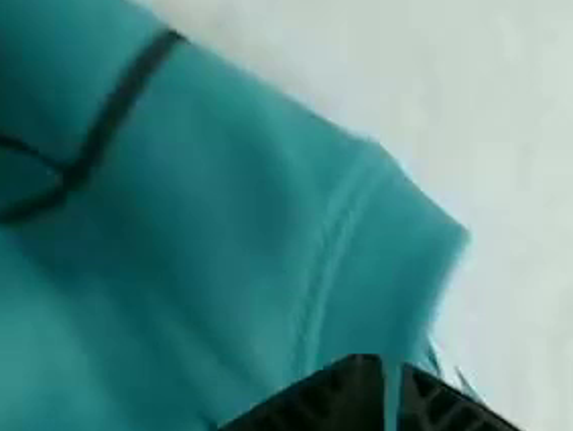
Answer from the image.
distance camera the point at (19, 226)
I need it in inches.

7.6 inches

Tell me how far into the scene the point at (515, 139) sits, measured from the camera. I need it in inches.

8.8 inches

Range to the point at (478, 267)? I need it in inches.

8.6 inches

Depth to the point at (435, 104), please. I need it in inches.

8.7 inches

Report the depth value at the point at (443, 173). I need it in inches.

8.7 inches

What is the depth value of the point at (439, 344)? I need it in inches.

8.4 inches

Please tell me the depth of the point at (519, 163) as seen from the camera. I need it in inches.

8.8 inches

